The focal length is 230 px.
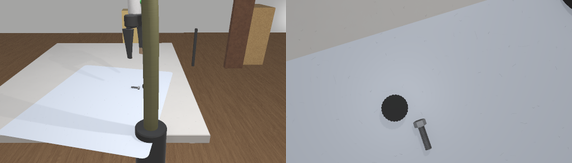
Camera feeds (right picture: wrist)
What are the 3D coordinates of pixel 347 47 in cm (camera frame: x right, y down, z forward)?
(-9.4, -3.8, 26.3)

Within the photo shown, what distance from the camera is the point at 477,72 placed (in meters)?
0.277

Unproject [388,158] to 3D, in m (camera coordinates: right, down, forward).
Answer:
(-0.047, 0.087, 0.263)

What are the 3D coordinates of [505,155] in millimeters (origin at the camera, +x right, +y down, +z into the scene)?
(90, 87, 277)

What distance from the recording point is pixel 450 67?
27.4 cm

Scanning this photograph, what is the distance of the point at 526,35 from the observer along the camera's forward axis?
0.936 feet

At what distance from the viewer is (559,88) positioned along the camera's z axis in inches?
11.30

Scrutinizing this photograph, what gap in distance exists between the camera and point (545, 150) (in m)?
0.282

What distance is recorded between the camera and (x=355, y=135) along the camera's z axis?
26.0 centimetres

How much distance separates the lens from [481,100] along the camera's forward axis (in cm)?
27.7

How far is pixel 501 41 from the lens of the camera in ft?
0.925

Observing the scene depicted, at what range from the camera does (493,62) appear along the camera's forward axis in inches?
11.02
